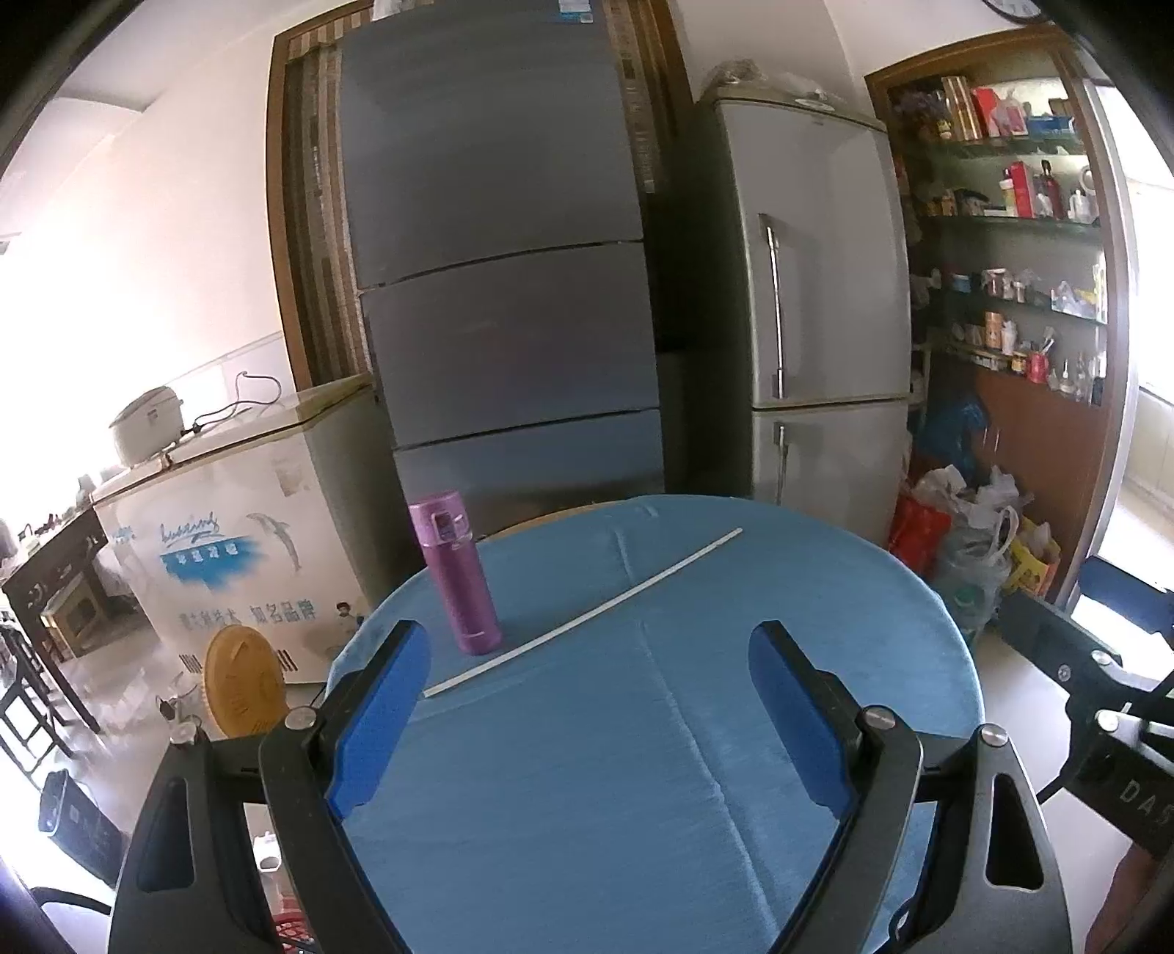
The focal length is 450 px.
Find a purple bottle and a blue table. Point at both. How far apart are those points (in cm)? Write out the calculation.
Purple bottle: at (455, 580), depth: about 51.3 cm
Blue table: at (844, 660), depth: about 46.9 cm
Difference across the image: about 48.6 cm
Depth difference = 51.3 - 46.9 = 4.4 cm
Straight-line distance = sqrt(difference across the image^2 + depth difference^2) = sqrt(48.6^2 + 4.4^2) = 48.8 cm
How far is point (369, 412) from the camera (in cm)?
130.8
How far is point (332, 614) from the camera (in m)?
1.11
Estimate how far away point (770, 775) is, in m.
0.36
